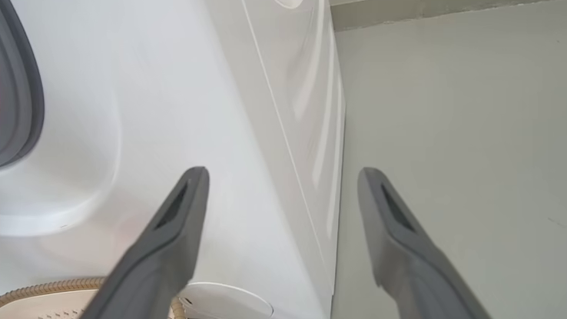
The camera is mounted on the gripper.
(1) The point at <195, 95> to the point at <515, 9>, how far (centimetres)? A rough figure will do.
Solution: 90
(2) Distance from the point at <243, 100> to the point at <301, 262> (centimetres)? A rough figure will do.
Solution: 19
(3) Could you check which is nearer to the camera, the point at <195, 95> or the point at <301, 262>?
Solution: point at <195, 95>
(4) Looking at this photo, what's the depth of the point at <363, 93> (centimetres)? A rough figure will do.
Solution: 78
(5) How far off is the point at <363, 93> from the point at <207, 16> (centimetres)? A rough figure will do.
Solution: 63
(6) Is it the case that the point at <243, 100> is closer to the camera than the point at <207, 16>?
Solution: no
